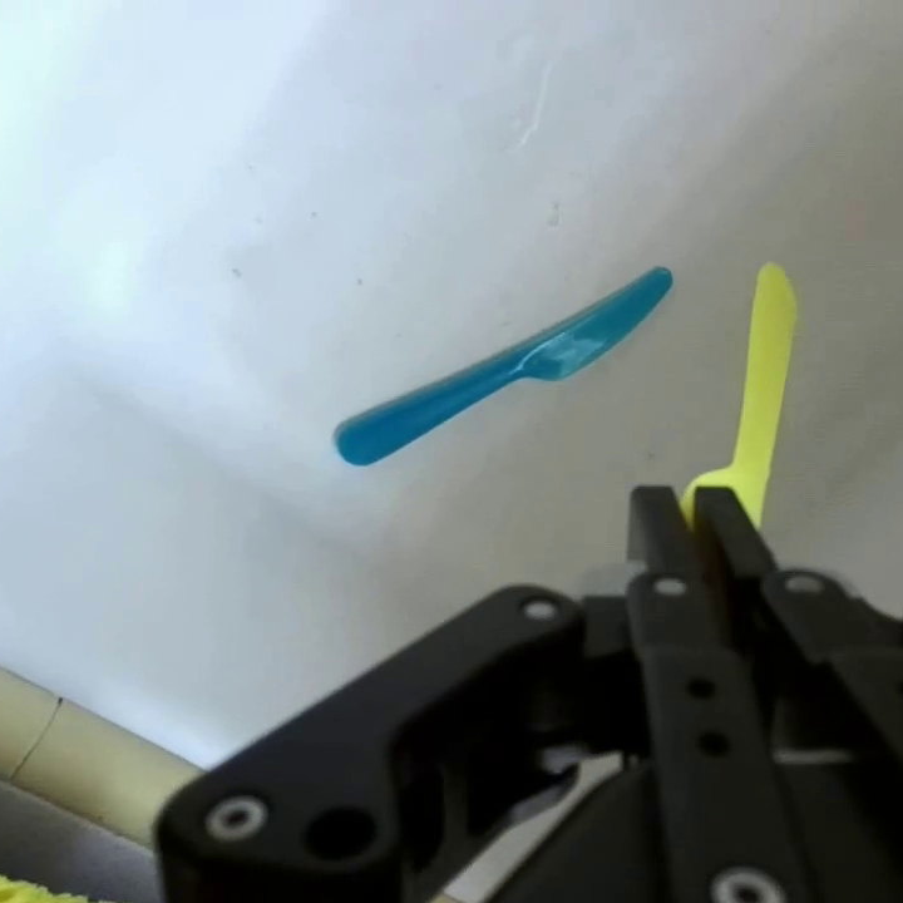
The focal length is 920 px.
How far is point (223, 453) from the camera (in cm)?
41.3
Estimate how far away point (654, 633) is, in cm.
11.6
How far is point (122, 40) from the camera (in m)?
0.34
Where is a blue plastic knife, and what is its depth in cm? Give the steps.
Location: (568, 346)
Opposite edges: (341, 456), (663, 296)
Size in the image = sqrt((663 - 341)^2 + (456 - 296)^2) = 360 px
Real size ≈ 16.9 cm
Distance from the camera = focal length * real size / size in the image = 920 * 16.9 / 360 = 43.2 cm
